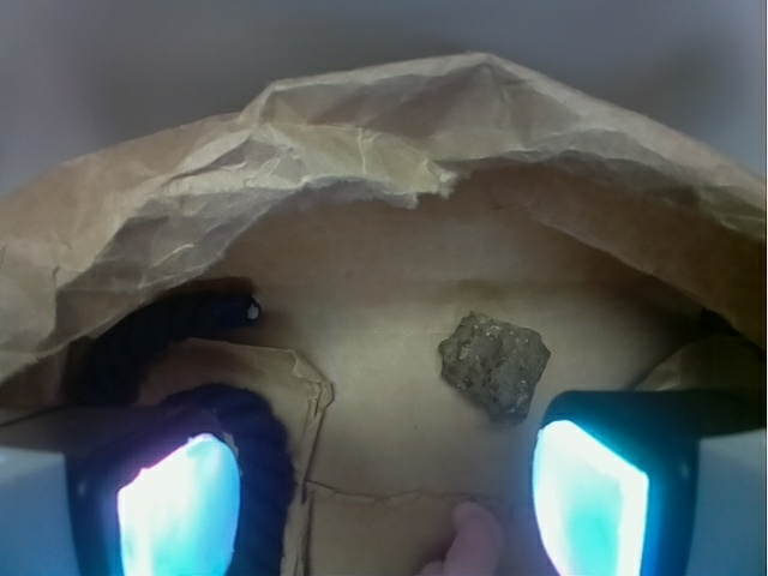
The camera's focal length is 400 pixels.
A gripper closing on the rock needs an opening of about 3.4 cm.
The rock has a depth from the camera of 12.7 cm.
